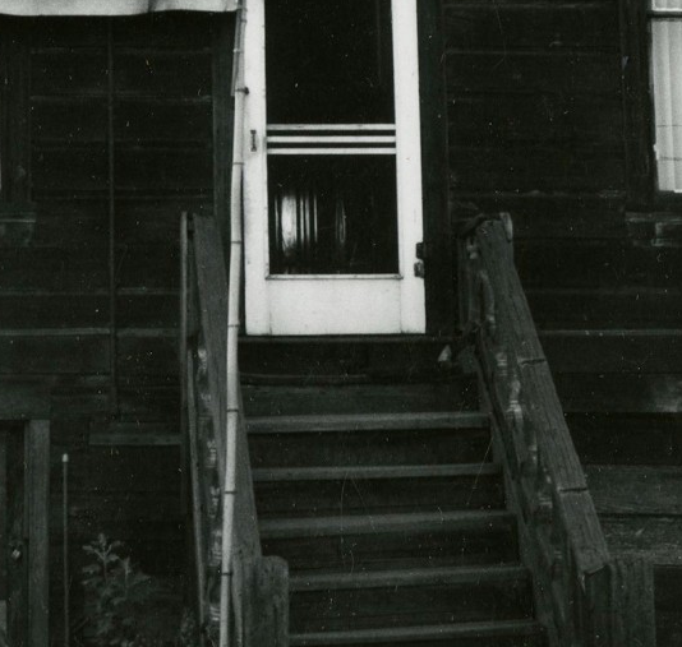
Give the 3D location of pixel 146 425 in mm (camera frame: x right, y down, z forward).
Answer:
(-943, 495, 9527)

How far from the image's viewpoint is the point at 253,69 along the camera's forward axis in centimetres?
971

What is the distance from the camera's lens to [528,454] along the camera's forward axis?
8.46m

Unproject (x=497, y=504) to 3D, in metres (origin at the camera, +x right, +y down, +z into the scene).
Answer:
(0.68, 0.79, 8.82)

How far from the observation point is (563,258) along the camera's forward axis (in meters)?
9.92

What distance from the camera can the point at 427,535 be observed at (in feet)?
28.2

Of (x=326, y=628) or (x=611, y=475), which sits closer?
(x=326, y=628)

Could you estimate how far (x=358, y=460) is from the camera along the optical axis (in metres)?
8.94

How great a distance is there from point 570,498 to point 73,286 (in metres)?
2.83

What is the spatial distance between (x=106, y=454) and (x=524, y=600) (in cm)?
223

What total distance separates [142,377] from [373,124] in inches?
67.5

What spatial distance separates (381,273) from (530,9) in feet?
5.10

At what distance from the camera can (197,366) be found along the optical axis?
874 centimetres

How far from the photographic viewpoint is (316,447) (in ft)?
29.2

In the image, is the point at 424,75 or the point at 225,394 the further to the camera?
the point at 424,75

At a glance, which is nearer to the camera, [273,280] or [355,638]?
[355,638]

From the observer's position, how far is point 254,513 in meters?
7.58

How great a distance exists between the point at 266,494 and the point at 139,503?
1030 mm

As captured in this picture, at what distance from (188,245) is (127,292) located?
0.68 m

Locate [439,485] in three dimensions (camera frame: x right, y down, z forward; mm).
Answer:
(431, 712, 8861)

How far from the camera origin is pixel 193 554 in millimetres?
8982
